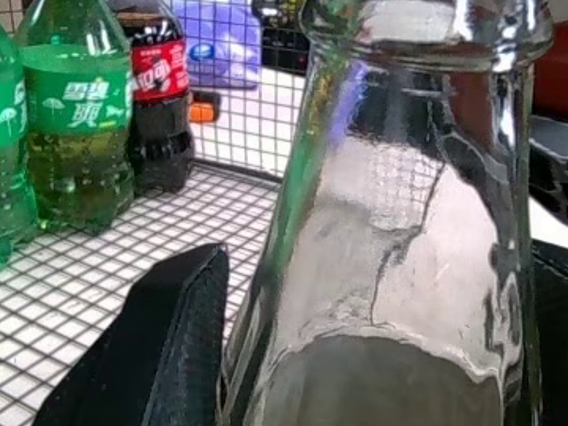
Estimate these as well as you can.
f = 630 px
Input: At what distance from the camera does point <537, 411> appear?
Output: about 7.9 cm
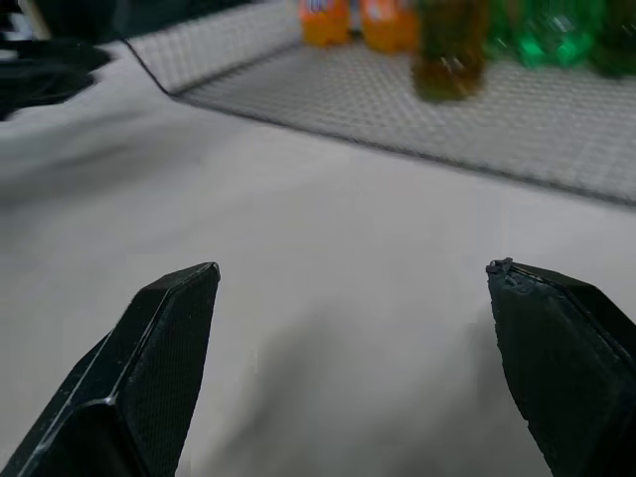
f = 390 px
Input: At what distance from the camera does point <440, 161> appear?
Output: about 21.3 cm
